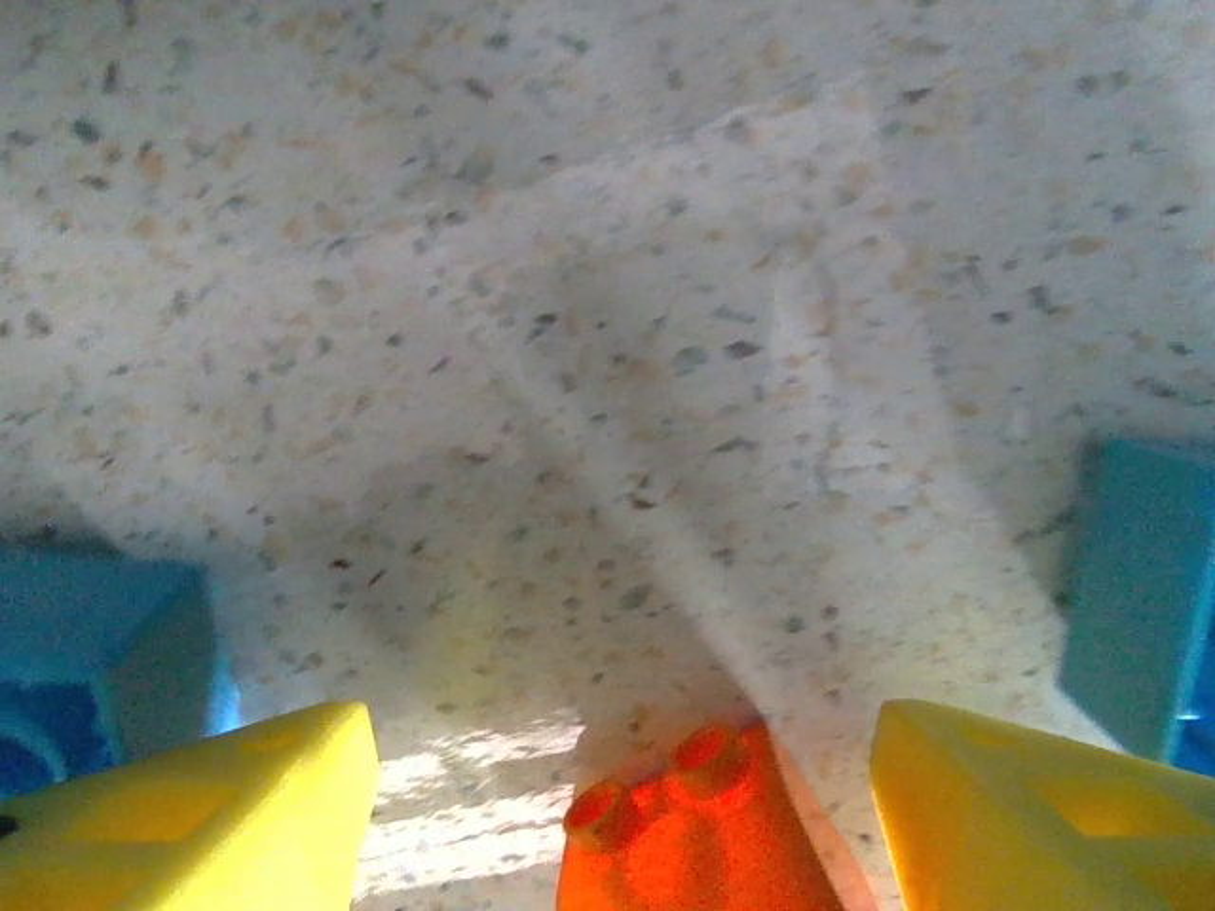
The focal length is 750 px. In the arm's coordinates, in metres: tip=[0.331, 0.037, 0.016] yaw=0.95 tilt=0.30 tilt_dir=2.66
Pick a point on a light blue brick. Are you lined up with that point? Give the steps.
Light blue brick: at (95, 653)
Where the gripper would land: (623, 712)
Error right in the image ≈ -0.053 m
Error up in the image ≈ 0.019 m
Image right, in the arm's axes = (cos(yaw), sin(yaw)) = (cos(0.95), sin(0.95)) = (0.582, 0.813)
Image up, in the arm's axes = (-sin(yaw), cos(yaw)) = (-0.813, 0.582)
Move = error right · image right + error up · image up = -0.053 · (0.582, 0.813) + 0.019 · (-0.813, 0.582) = (-0.046, -0.032) m
New position = tip + move = (0.331, 0.037) + (-0.046, -0.032) = (0.285, 0.005) m
Distance to move = √((-0.046)² + (-0.032)²) = 0.056 m
Lined up (within 0.02 m)? 0.056 ≥ 0.02, so no
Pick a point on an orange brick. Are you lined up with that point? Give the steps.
Orange brick: at (695, 830)
Where the gripper would land: (623, 712)
Error right in the image ≈ 0.009 m
Error up in the image ≈ -0.009 m
Image right, in the arm's axes = (cos(yaw), sin(yaw)) = (cos(0.95), sin(0.95)) = (0.582, 0.813)
Image up, in the arm's axes = (-sin(yaw), cos(yaw)) = (-0.813, 0.582)
Move = error right · image right + error up · image up = 0.009 · (0.582, 0.813) + (-0.009) · (-0.813, 0.582) = (0.013, 0.002) m
New position = tip + move = (0.331, 0.037) + (0.013, 0.002) = (0.344, 0.039) m
Distance to move = √(0.013² + 0.002²) = 0.013 m
Lined up (within 0.02 m)? 0.013 < 0.02, so yes
